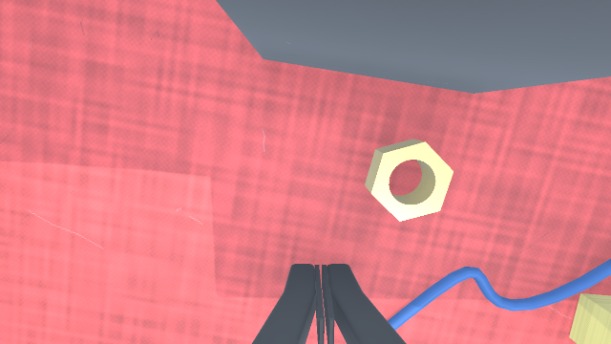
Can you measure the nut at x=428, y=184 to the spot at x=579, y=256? Roughly 0.075 metres in a straight line.
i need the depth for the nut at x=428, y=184 Close to 0.117 metres.
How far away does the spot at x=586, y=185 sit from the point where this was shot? The camera is 0.124 metres from the spot at x=586, y=185.
